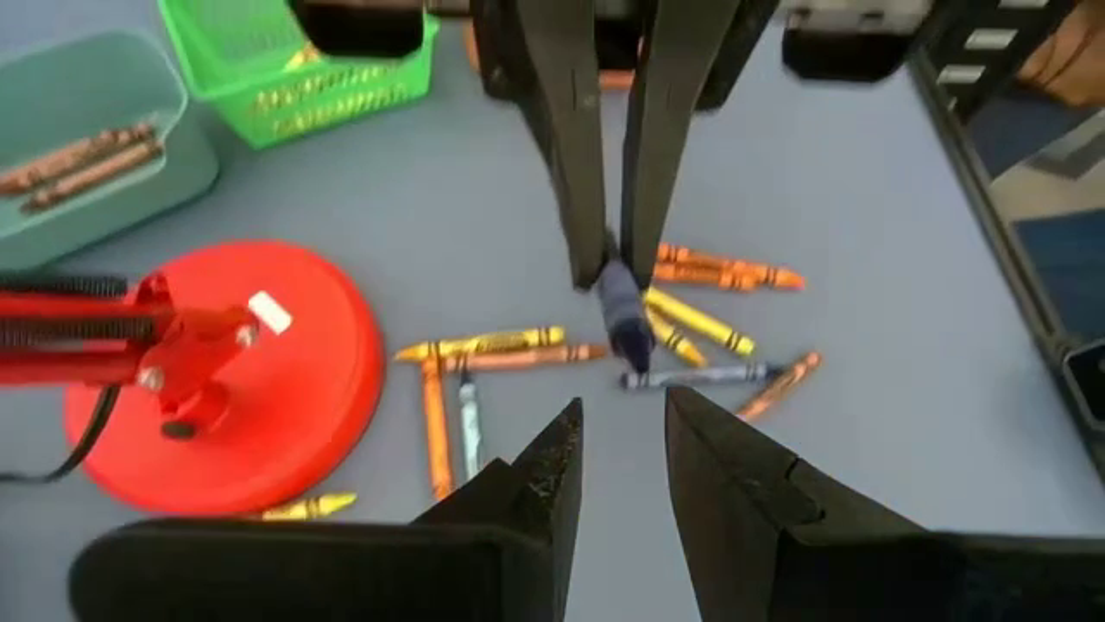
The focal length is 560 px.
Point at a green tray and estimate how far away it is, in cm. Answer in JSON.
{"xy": [235, 37], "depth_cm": 38.9}
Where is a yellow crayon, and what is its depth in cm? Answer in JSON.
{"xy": [677, 310], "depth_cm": 31.8}
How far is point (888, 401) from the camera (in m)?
0.306
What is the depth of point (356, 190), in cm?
35.6
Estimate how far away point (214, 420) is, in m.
0.254
